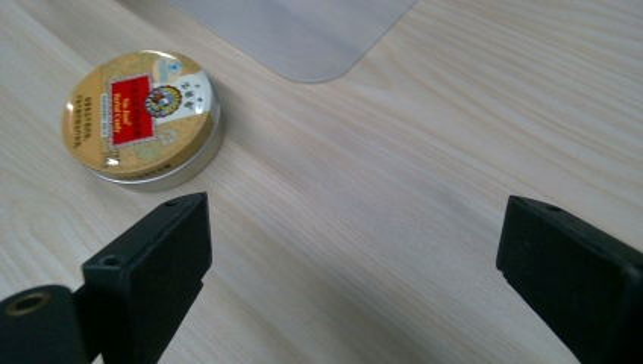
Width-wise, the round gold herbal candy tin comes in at 2.6 inches.
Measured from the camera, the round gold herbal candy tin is 5.9 inches away.
